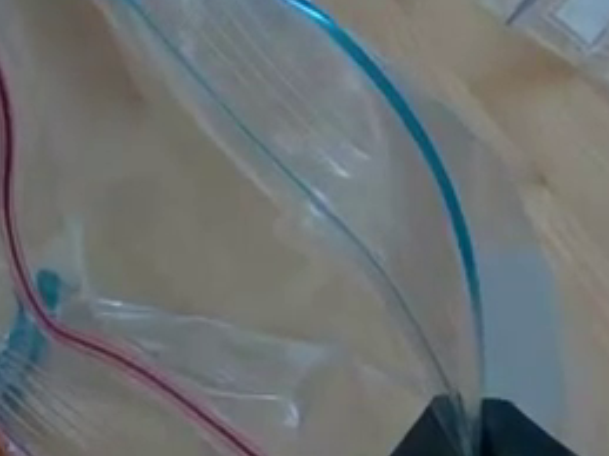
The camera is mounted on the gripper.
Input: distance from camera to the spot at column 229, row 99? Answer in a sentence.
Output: The depth of the spot at column 229, row 99 is 36.7 centimetres.
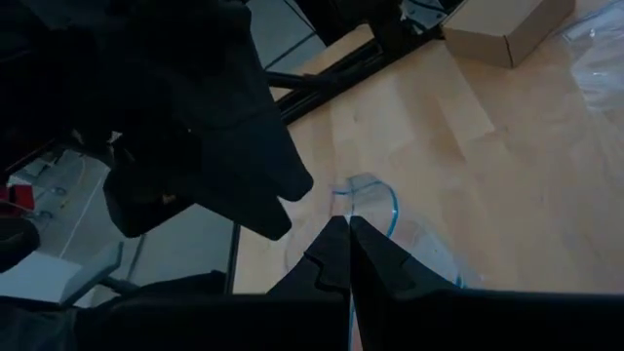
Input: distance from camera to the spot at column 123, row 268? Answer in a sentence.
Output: The depth of the spot at column 123, row 268 is 226.1 centimetres.
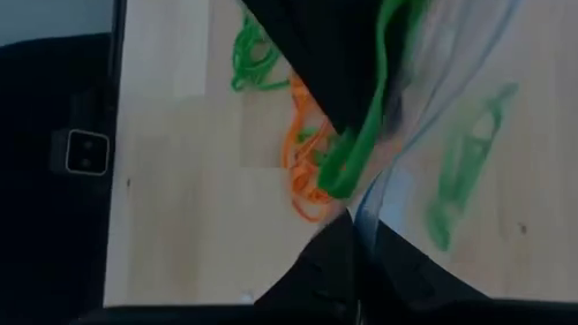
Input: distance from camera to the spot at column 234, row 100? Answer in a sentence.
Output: The depth of the spot at column 234, row 100 is 36.4 centimetres.
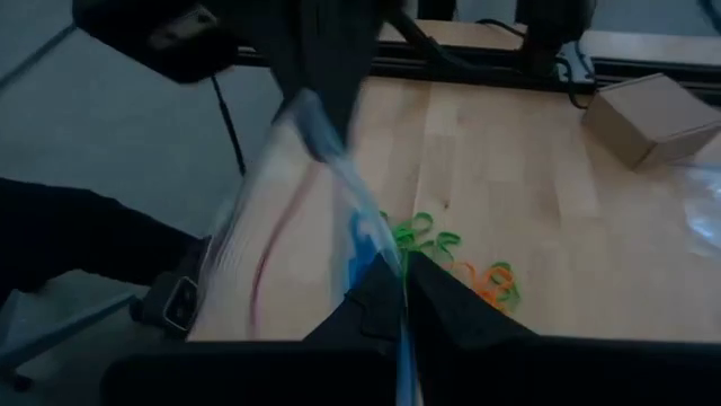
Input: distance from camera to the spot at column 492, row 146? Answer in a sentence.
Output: The depth of the spot at column 492, row 146 is 49.5 centimetres.
